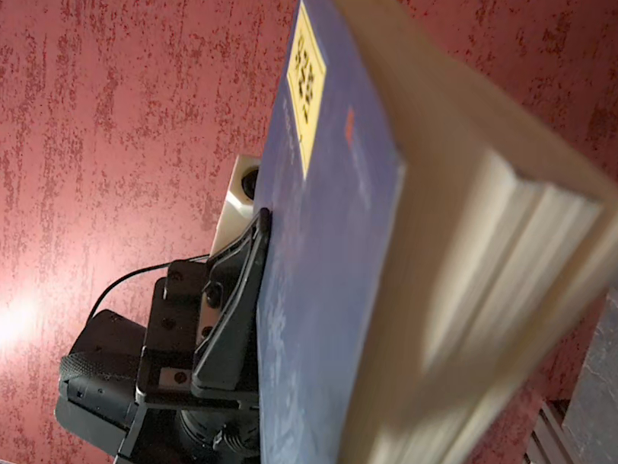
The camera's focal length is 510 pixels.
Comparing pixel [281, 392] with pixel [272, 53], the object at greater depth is pixel [272, 53].
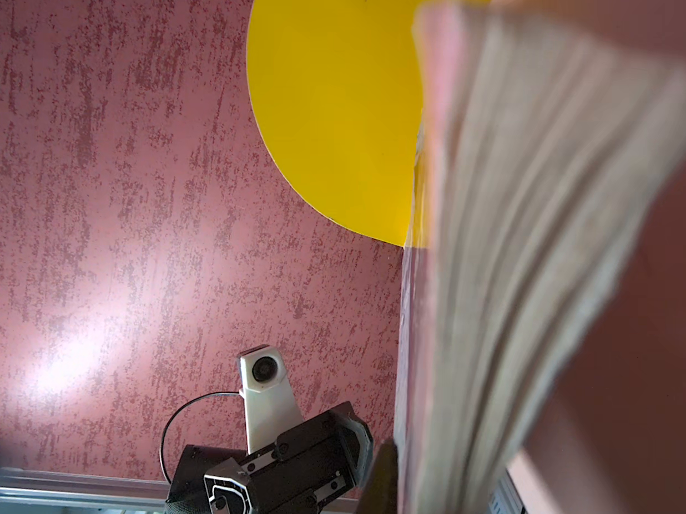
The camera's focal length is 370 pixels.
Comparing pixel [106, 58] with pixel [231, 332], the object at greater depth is pixel [231, 332].
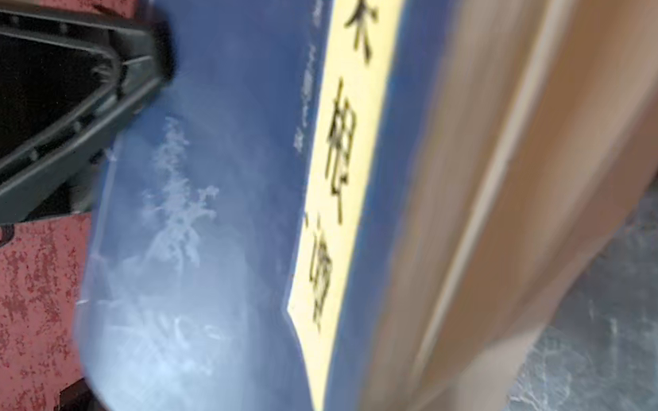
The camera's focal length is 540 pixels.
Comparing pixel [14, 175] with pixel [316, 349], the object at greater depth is pixel [14, 175].
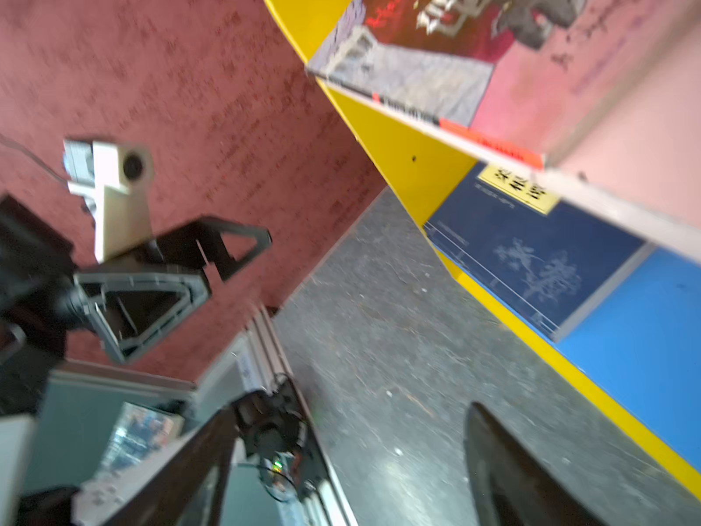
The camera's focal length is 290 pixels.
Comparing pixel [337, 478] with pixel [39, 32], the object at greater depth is pixel [337, 478].
